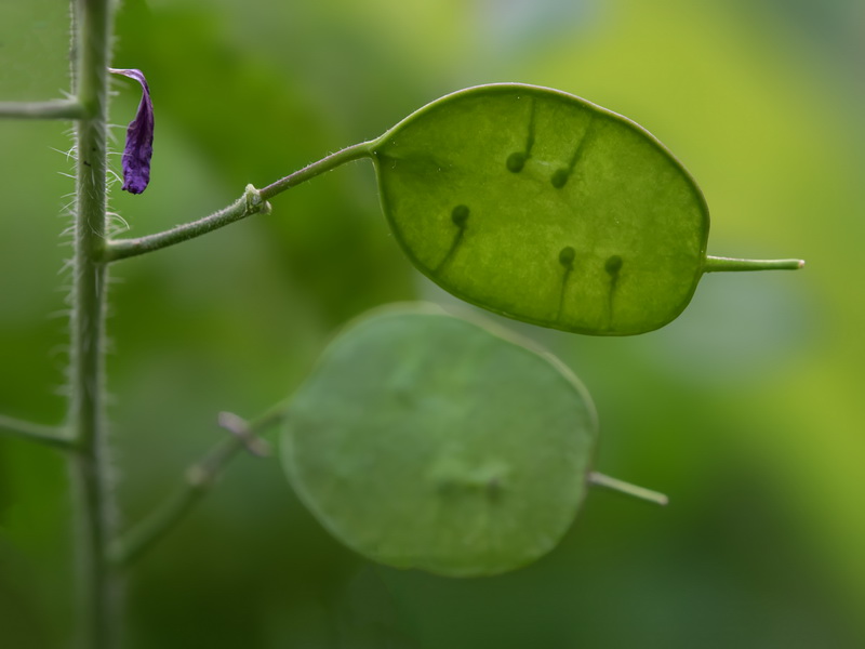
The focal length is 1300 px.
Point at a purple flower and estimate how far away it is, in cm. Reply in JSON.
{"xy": [138, 138], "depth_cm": 14.7}
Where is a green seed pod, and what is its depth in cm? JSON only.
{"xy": [547, 210], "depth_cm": 14.8}
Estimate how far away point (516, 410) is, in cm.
17.8
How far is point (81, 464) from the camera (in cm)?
18.3
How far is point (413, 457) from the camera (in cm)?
17.9
